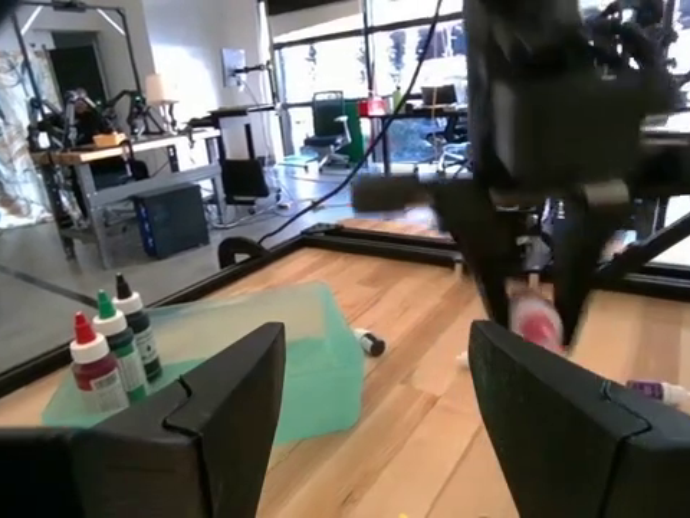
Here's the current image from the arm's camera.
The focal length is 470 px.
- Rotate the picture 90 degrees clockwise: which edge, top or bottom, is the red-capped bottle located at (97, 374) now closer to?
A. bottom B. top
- B
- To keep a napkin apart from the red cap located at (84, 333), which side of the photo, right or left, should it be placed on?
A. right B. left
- A
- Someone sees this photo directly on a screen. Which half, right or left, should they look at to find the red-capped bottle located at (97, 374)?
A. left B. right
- A
